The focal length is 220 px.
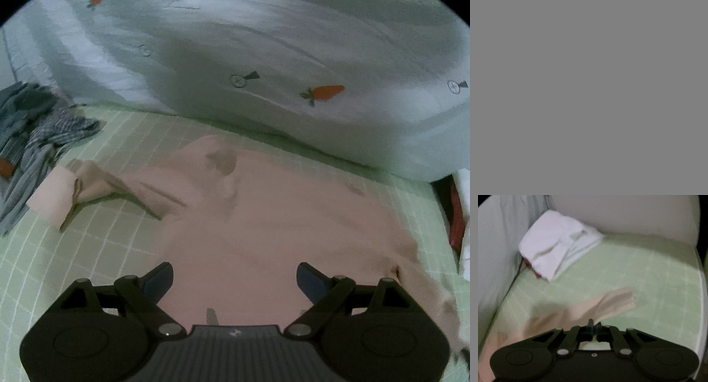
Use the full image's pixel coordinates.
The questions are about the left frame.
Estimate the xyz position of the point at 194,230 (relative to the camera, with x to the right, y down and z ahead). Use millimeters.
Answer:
(-55, 27, 286)

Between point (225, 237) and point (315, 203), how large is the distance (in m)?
0.156

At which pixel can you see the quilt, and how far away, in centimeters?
(188,68), 32.1 centimeters

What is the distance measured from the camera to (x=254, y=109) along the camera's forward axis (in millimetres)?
365

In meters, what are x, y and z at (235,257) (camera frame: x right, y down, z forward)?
(0.000, 0.060, 0.270)

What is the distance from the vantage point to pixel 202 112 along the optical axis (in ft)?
1.355

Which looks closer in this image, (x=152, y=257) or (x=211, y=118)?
(x=152, y=257)

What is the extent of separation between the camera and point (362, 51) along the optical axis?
0.225 m

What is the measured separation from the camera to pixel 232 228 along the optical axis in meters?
0.294

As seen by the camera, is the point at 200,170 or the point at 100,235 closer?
the point at 100,235

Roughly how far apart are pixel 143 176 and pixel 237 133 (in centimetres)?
20.6

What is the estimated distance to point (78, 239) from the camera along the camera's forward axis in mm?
247

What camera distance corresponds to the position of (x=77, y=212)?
270 mm

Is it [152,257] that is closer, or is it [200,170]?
[152,257]

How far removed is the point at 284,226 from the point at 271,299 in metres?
0.104

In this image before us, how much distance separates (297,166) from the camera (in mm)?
383

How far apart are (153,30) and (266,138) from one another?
306mm

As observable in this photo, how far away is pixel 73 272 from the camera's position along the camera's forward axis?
0.723ft
